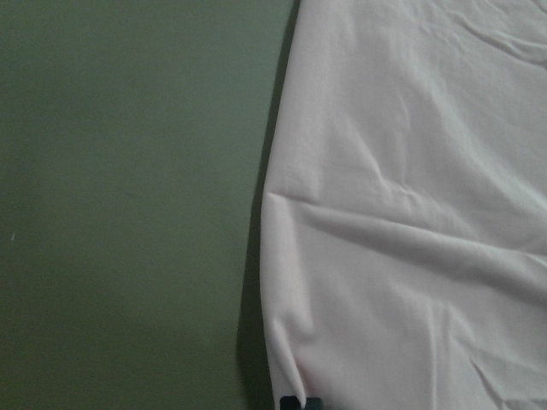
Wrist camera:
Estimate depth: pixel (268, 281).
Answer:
I'd say 17.0 cm.
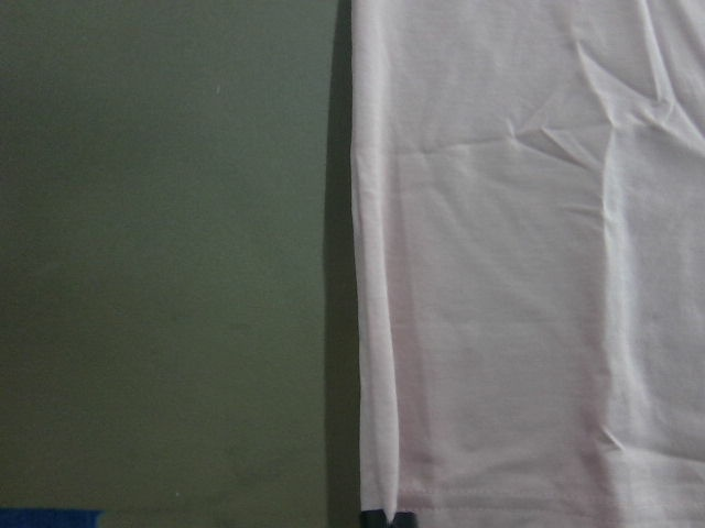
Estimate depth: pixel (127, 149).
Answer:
I'd say 17.1 cm.
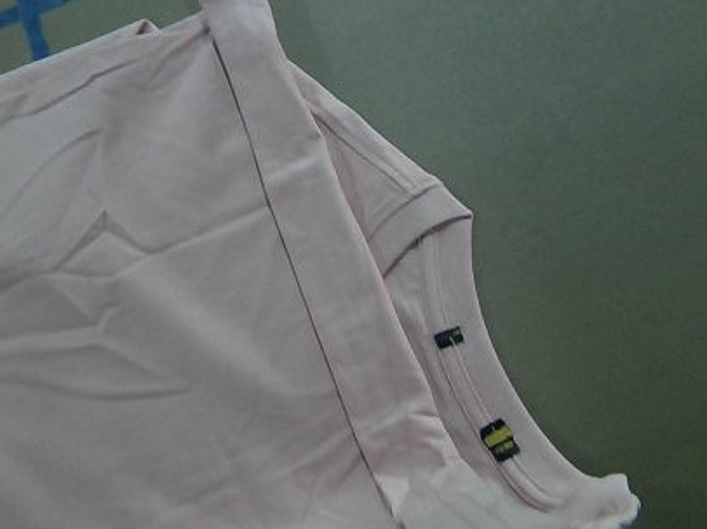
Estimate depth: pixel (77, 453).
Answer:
I'd say 36.6 cm.
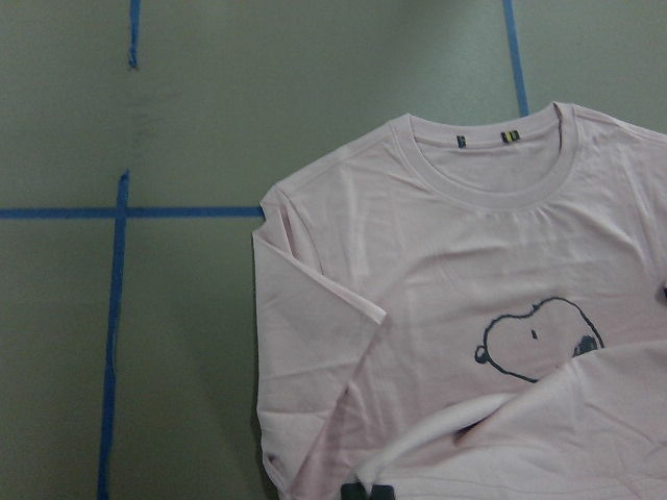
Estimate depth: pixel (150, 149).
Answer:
I'd say 46.5 cm.
